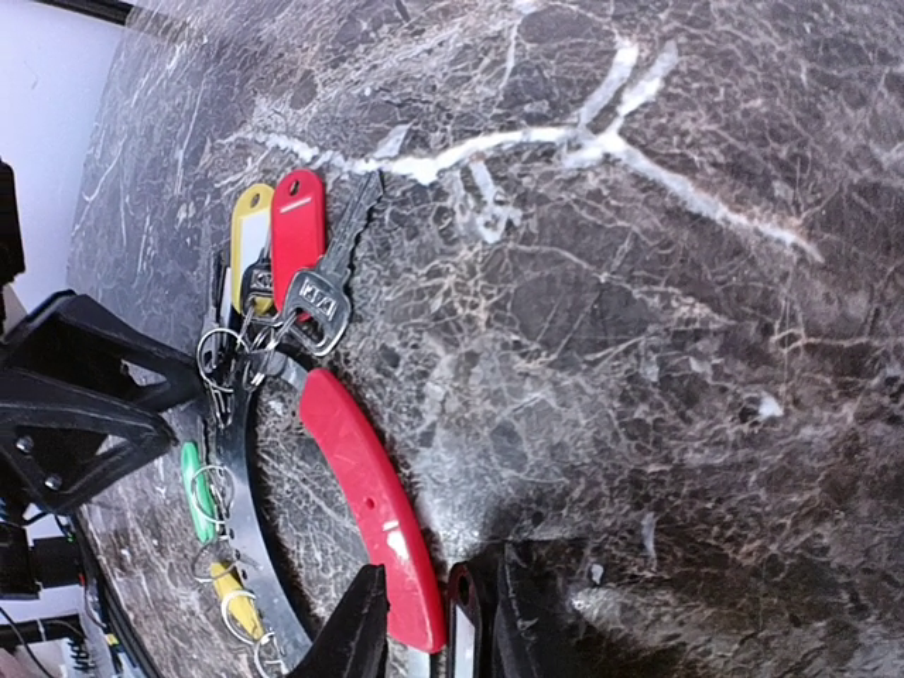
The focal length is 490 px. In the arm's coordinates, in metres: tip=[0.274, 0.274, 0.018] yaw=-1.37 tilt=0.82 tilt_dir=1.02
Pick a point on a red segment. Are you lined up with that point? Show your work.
Red segment: at (346, 438)
Where the gripper would land if lowered vertically: (466, 571)
Gap right in the image ~ -0.033 m
Gap up in the image ~ 0.028 m
Image right, in the arm's axes = (cos(yaw), sin(yaw)) = (cos(-1.37), sin(-1.37)) = (0.199, -0.980)
Image up, in the arm's axes = (-sin(yaw), cos(yaw)) = (0.980, 0.199)
Move = gap right * image right + gap up * image up = -0.033 * (0.199, -0.980) + 0.028 * (0.980, 0.199) = (0.021, 0.038) m
New position = tip + move = (0.274, 0.274) + (0.021, 0.038) = (0.295, 0.312) m
Distance to move = sqrt(0.021**2 + 0.038**2) = 0.043 m
Lined up (within 0.02 m)? 0.043 >= 0.02, so no
